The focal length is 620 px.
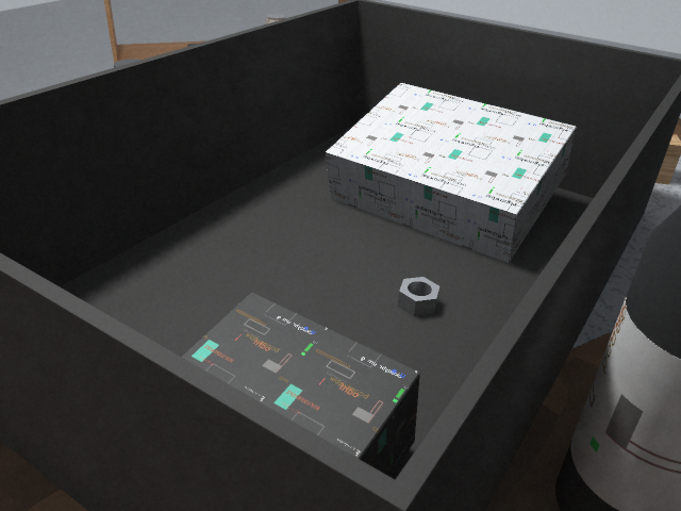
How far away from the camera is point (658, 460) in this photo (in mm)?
312

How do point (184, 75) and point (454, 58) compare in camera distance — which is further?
point (454, 58)

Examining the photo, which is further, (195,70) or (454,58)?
(454,58)

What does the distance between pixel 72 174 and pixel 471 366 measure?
35.9 cm

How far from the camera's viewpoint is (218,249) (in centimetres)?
59.9

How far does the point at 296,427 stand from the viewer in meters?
0.213

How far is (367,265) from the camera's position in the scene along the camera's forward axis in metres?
0.588

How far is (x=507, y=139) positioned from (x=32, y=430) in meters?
0.501

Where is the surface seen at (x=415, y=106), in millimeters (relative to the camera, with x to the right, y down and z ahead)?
(85, -168, 700)

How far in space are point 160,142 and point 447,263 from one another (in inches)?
11.62

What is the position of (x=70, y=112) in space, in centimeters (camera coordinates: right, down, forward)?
(-21.4, -11.3, 49.1)

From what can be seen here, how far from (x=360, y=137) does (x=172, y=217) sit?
0.213 metres

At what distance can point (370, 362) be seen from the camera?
368 mm

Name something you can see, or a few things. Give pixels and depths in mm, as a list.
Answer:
- nut [418, 302]: 520 mm
- box [315, 379]: 360 mm

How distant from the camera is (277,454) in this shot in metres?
0.215

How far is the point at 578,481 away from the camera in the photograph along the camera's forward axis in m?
0.361

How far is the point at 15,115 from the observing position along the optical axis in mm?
454

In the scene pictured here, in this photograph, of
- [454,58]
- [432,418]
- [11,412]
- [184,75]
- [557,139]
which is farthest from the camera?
[454,58]
